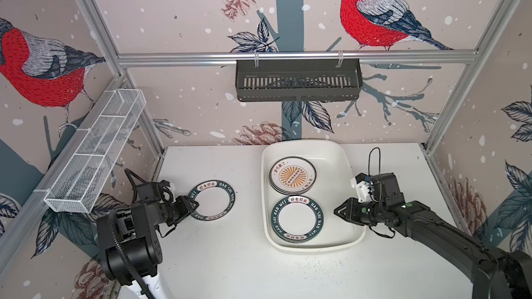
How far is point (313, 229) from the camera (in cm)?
95.3
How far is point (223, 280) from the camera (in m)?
0.875
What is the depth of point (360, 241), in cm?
85.4
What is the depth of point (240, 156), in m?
1.237
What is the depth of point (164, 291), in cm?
58.2
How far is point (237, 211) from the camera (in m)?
1.044
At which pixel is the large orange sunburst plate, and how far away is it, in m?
(290, 175), 1.108 m
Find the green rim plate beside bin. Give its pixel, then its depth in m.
(298, 218), 0.988 m
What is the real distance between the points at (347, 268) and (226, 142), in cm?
72.8
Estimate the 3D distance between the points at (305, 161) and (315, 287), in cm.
48.8
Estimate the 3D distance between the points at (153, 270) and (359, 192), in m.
0.559
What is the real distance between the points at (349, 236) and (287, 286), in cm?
27.0
